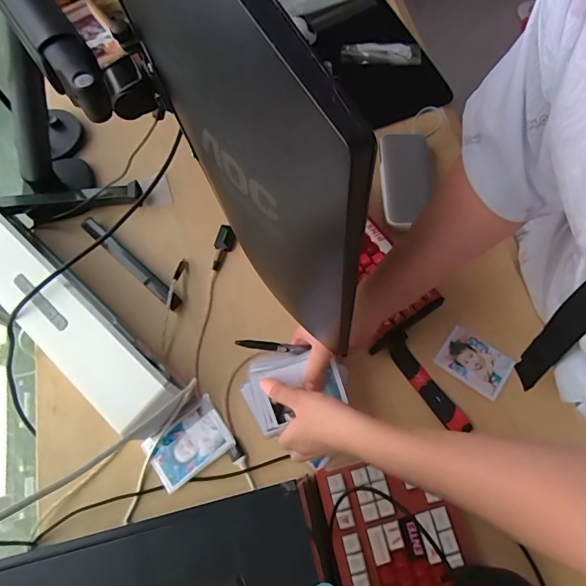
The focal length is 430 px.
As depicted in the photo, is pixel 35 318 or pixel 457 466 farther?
pixel 35 318

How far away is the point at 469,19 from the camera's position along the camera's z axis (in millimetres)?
1743

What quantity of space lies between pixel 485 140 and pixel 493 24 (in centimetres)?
174.9

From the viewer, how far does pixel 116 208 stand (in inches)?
25.79

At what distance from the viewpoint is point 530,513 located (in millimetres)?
293

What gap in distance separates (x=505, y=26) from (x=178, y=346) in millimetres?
1895

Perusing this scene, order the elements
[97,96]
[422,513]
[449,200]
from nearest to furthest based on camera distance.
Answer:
[97,96]
[449,200]
[422,513]

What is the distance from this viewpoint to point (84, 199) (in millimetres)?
644

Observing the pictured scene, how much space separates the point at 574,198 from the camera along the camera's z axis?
0.267 metres

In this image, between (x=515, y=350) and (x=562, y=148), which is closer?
(x=562, y=148)

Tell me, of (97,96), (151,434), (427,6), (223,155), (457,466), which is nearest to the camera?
(223,155)

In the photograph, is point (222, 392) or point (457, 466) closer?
point (457, 466)

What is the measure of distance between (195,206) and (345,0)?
1.578 feet

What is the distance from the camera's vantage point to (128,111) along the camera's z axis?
389 mm

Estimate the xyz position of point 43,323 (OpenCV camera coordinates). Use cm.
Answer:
(-29.8, 3.6, 53.1)

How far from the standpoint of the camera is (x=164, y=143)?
677 mm

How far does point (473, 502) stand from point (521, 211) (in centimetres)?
25.2

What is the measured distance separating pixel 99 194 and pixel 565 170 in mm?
592

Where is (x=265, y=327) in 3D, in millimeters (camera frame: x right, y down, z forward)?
(-37, 48, 595)

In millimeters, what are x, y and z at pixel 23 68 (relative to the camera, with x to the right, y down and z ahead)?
(-349, -290, 584)

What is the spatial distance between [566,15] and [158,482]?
1.857 feet

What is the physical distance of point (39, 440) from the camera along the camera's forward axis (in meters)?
0.535

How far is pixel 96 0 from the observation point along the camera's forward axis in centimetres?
83.0
